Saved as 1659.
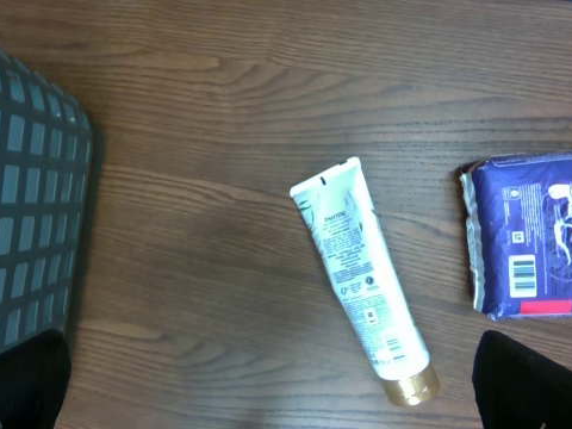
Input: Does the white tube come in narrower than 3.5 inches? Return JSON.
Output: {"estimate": true}
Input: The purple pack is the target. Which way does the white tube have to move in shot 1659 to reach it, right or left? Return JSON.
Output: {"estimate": "right"}
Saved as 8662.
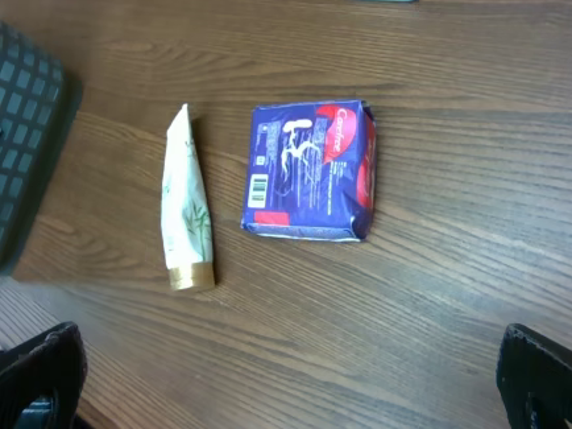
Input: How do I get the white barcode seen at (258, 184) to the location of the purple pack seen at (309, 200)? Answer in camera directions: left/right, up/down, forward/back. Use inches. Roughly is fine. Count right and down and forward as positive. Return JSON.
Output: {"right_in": 2, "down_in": 1, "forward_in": -1}
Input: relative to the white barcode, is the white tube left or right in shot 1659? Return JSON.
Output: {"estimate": "left"}
